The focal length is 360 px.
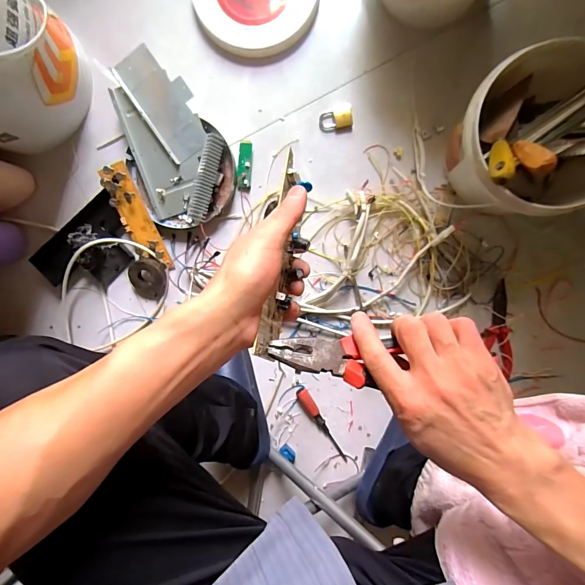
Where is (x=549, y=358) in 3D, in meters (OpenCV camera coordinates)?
(0.478, 0.122, 0.671)

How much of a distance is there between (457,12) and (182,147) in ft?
1.683

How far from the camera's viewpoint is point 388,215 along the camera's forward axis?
662 millimetres

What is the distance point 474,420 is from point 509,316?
18.86 inches

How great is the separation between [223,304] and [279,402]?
0.490 meters

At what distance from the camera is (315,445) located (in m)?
0.703

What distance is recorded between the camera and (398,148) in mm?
646

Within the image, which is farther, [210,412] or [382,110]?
[382,110]

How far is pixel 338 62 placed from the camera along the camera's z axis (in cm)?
64.5

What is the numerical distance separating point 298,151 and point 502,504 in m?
0.586

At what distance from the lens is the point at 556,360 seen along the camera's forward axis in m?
0.670

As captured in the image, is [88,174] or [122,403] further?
[88,174]

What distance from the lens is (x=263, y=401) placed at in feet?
2.317

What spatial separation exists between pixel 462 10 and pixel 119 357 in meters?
0.729

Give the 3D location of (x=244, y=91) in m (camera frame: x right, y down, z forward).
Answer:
(-0.087, -0.364, 0.654)

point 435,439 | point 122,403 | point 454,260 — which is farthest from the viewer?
point 454,260

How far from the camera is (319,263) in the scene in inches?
26.38

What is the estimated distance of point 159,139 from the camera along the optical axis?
0.647 m

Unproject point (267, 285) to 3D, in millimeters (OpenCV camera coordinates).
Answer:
(-19, -5, 273)

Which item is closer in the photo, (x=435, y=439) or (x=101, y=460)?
(x=101, y=460)

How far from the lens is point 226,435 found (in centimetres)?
54.3

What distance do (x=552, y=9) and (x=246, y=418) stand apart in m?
0.856

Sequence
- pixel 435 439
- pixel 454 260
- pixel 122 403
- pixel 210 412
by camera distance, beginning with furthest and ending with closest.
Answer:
pixel 454 260 → pixel 210 412 → pixel 435 439 → pixel 122 403
